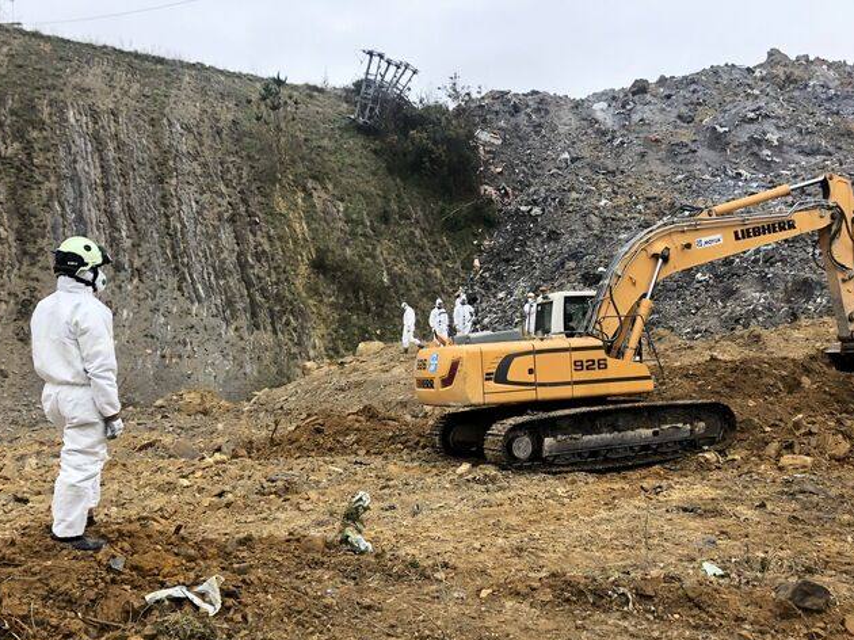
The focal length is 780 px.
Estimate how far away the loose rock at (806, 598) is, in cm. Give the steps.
Edges: (776, 591), (836, 601)
True size ≈ 33.1 cm
Size in the image = √((836 - 776)² + (601 - 591)²) = 61 px
Depth = focal length × true size / size in the image = 780 × 33.1 / 61 = 423.2 cm
